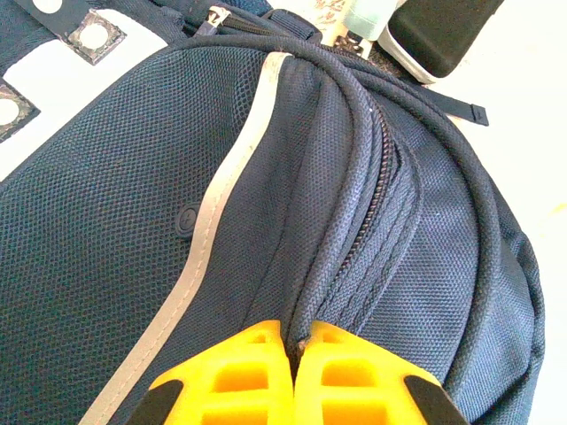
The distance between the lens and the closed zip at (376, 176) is 10 cm.
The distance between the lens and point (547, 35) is 41 cm.
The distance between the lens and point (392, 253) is 10 cm.
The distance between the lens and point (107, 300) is 13 cm.
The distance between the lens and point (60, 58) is 18 cm.
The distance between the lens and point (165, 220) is 13 cm.
